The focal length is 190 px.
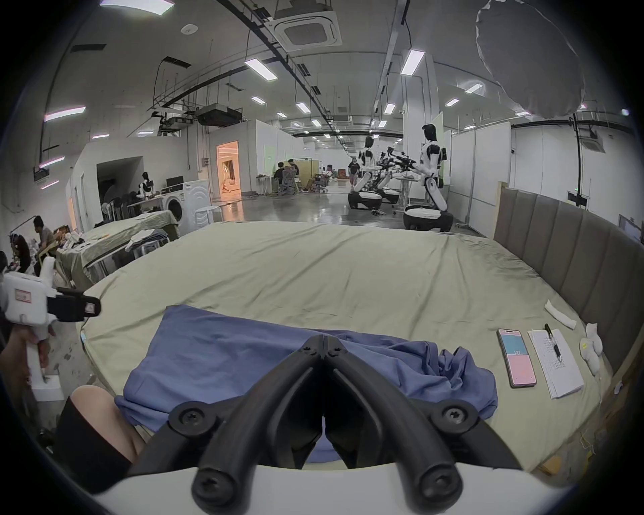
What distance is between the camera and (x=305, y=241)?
2.768ft

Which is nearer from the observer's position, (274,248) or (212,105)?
(274,248)

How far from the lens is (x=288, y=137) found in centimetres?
764.9

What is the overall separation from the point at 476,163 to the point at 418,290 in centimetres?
343.4

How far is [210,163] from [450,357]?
9.321 m

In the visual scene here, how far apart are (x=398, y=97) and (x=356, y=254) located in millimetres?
7767

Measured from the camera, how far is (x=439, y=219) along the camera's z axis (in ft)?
7.307

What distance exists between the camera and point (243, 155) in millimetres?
6569

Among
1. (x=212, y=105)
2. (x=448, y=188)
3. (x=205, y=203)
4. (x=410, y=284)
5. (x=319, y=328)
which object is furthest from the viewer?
(x=212, y=105)

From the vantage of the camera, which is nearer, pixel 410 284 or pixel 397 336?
pixel 397 336

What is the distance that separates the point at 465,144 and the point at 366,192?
236.6 centimetres

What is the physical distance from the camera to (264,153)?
6.960 metres

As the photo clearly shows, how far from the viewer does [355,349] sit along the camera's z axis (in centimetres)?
24.8

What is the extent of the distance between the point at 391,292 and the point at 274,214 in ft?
12.643

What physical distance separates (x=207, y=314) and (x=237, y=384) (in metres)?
0.213

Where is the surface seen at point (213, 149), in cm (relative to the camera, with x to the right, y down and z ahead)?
(-463.7, -467.0, 649.3)

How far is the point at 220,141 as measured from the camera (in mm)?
6348

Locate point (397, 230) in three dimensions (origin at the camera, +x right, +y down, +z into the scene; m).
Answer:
(0.430, -0.155, 1.027)

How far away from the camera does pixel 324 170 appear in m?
7.668

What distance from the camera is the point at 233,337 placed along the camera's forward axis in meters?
0.330

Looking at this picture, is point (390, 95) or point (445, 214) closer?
point (445, 214)

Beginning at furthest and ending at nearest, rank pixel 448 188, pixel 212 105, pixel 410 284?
pixel 212 105 > pixel 448 188 > pixel 410 284

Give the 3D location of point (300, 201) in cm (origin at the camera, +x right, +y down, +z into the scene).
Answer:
(-63.6, -171.0, 557.3)
